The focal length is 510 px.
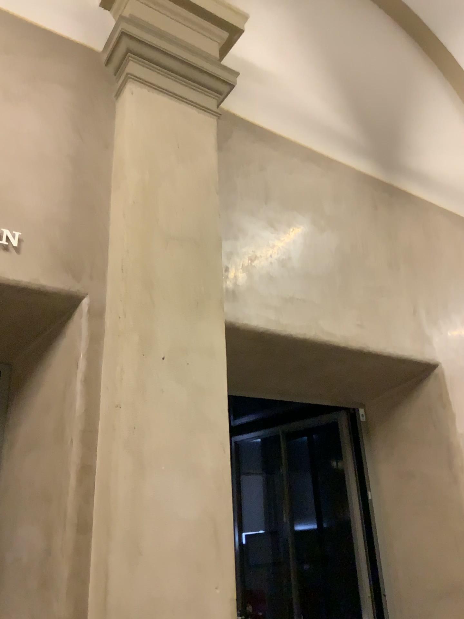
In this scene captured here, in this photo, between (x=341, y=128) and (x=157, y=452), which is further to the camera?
(x=341, y=128)

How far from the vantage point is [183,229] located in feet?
8.41

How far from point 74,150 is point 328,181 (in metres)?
1.88

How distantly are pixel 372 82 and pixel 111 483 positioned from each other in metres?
4.21

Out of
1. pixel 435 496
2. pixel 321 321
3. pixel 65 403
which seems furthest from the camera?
pixel 435 496

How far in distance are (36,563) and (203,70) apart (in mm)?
2594

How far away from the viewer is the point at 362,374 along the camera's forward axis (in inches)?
136

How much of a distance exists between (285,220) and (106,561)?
7.24 feet

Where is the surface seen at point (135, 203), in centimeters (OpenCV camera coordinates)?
(-45, -47, 241)

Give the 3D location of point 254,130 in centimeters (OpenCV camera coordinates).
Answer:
(15, -115, 344)

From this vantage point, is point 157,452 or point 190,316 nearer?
point 157,452

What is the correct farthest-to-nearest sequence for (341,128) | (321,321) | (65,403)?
1. (341,128)
2. (321,321)
3. (65,403)

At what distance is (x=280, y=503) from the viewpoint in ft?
15.4

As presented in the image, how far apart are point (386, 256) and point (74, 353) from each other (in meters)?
2.44

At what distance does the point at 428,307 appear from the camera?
3.80 m

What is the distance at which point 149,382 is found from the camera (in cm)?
213

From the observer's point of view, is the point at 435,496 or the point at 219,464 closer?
the point at 219,464

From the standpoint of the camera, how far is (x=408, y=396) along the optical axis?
12.1 feet

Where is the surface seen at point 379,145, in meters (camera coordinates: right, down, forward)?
(1.25, -1.33, 4.32)

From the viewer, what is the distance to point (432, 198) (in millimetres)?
4469

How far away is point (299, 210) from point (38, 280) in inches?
72.1

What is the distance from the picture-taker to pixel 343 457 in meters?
3.82

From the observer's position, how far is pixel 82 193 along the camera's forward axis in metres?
2.51
